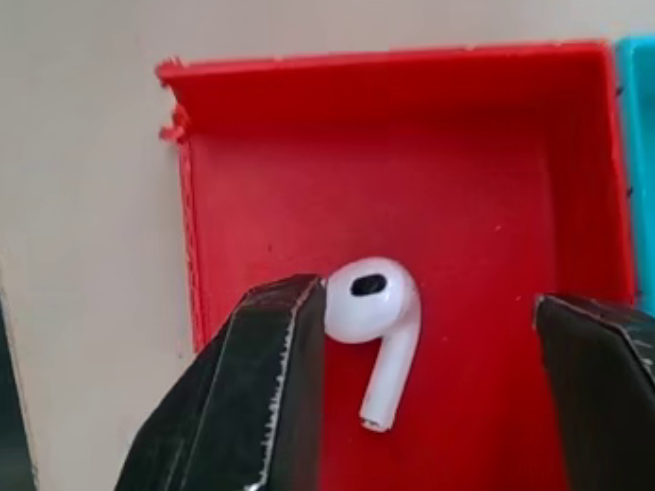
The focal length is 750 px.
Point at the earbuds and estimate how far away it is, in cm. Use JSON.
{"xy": [372, 329], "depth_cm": 13.5}
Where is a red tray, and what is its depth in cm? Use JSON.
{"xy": [484, 186], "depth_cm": 14.7}
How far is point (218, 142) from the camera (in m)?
0.14
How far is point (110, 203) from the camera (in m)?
0.14
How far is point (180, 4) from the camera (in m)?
0.15
